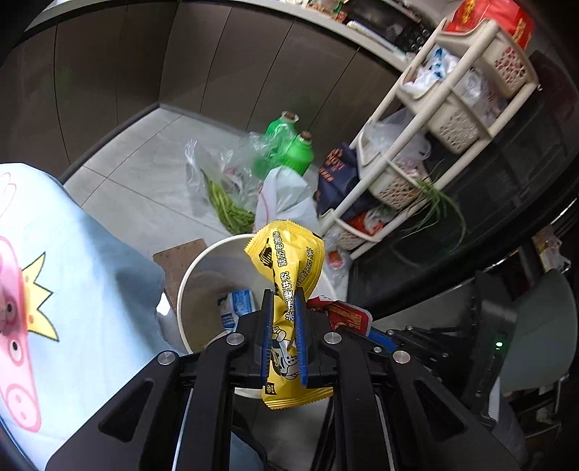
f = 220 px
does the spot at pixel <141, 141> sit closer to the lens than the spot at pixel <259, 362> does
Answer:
no
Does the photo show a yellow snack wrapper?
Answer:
yes
